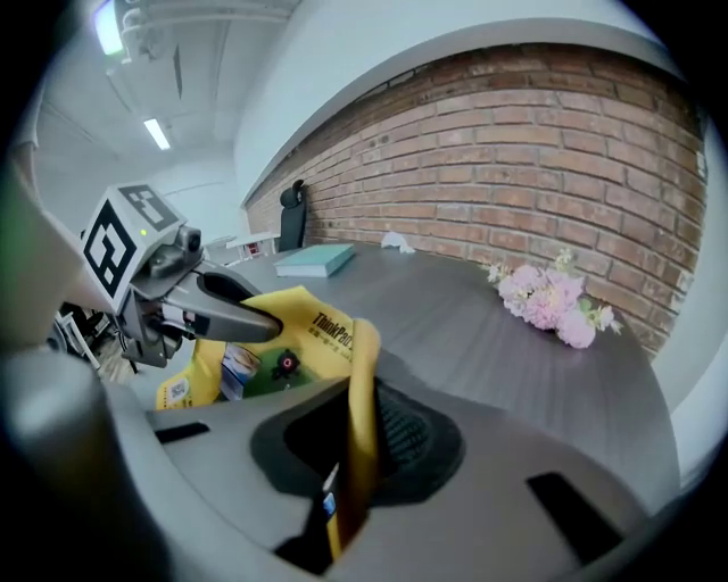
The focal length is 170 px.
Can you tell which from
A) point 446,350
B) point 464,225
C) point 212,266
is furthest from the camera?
point 464,225

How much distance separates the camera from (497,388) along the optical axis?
13.4 centimetres

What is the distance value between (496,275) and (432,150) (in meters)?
0.47

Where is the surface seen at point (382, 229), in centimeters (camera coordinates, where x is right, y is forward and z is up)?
(7.3, 72.6, 27.6)

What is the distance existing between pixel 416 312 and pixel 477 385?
0.14m

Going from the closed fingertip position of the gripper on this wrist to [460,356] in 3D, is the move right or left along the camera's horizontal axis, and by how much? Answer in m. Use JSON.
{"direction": "right", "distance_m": 0.117}

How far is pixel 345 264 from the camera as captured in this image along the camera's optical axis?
517mm

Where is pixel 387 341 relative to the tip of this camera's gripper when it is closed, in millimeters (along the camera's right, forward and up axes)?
(34, 106, -11)

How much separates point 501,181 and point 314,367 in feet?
1.96

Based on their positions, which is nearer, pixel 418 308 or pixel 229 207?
pixel 418 308

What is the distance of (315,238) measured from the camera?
120.5cm

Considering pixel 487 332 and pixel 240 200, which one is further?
pixel 240 200

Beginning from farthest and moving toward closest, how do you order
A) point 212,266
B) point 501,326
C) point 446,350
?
point 501,326 → point 446,350 → point 212,266

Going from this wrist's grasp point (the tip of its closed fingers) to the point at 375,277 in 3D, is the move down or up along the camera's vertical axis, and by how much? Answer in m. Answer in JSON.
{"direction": "up", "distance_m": 0.085}

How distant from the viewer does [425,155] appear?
0.47 metres

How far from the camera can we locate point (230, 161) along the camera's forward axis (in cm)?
274.9

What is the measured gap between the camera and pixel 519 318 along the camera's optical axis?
0.736ft

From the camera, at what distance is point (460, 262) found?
497mm

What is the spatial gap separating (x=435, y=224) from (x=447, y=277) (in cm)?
26.0

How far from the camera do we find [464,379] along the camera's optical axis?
15.1 centimetres

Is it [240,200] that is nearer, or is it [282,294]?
[282,294]

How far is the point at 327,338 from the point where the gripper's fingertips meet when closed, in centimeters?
6.4

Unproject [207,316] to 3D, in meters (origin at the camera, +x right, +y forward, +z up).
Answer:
(-0.122, 0.103, -0.019)

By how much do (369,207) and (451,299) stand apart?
614 mm

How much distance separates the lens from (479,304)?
0.28 metres

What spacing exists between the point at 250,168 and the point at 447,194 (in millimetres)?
2487

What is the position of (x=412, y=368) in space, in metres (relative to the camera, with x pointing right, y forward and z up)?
(0.049, 0.171, -0.083)
